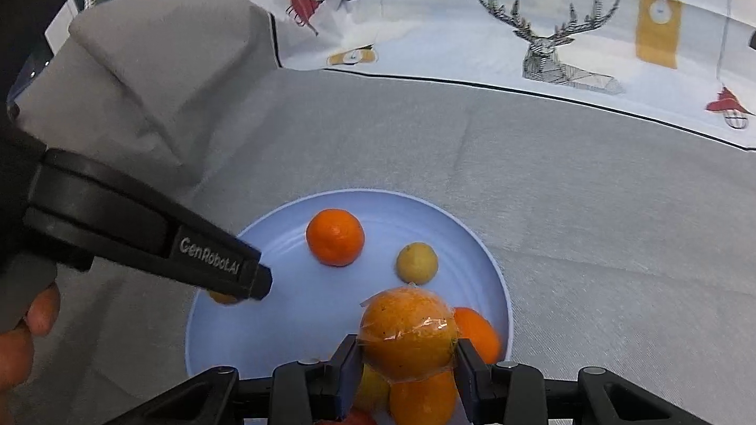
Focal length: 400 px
<question>Before I do anything, I need to know how wide the plastic-wrapped orange at pixel (408, 327) is. Answer in inches. Digits only.</question>
<answer>1.3</answer>
<question>Distance from camera: which is greater, the plastic-wrapped orange at pixel (408, 327) or the plate?</question>
<answer>plate</answer>
<question>How far off is the wrinkled grey sheet at pixel (660, 255) from whoever took this picture? Answer in inches. Digits only.</question>
<answer>9.7</answer>
